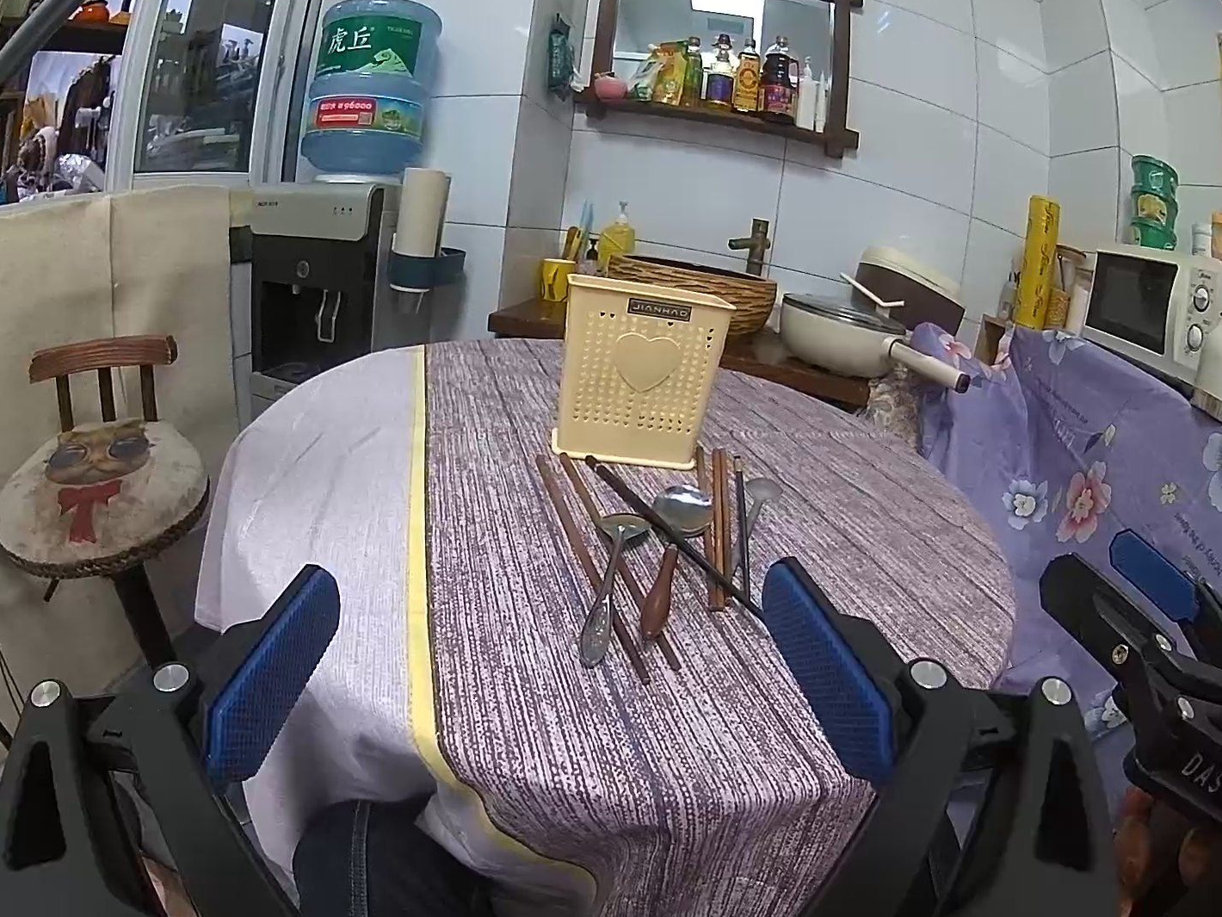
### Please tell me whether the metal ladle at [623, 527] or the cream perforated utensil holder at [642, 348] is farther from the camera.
the cream perforated utensil holder

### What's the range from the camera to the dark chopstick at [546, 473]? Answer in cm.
43.5 cm

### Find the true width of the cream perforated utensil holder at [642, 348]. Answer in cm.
13.1 cm

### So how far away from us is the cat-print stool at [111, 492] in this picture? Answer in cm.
45.2 cm

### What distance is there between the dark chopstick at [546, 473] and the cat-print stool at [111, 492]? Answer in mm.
511 mm

